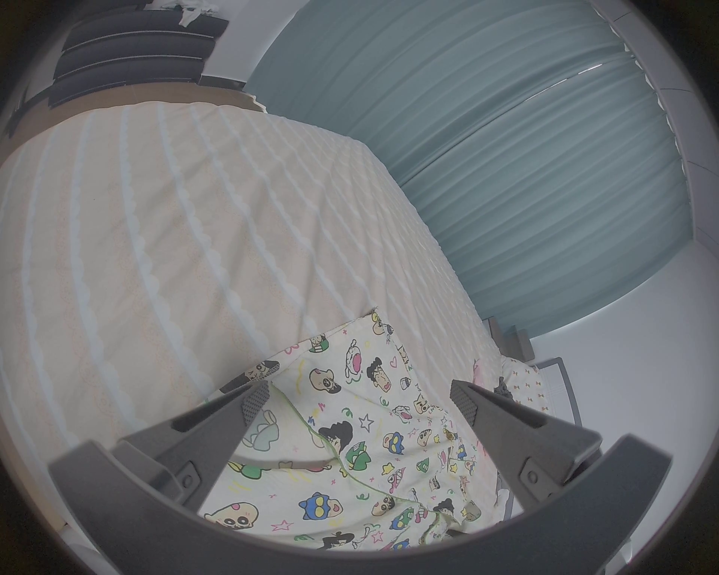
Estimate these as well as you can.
Q: How far from the camera would you say point (521, 215) is, in cm? Answer in a sentence.
A: Point (521, 215) has a depth from the camera of 96.4 centimetres.
Q: Need depth of point (427, 316) from the camera. Answer in cm. Answer in a sentence.
A: The photo places point (427, 316) at a depth of 55.1 centimetres.
Q: For point (500, 255) and point (371, 326), whose distance to the camera is larger? Answer in a sentence.
A: Between point (371, 326) and point (500, 255), the one that lies farther from the camera is point (500, 255).
Q: Which object, point (494, 360) or point (475, 279), has more distance to the camera? Answer in a sentence.
A: Of the pair point (494, 360) and point (475, 279), the one farther out is point (475, 279).
Q: I want to know how far point (451, 159) is from the camera. Answer in cm. Answer in a sentence.
A: The distance from the camera to point (451, 159) is 97.4 centimetres.
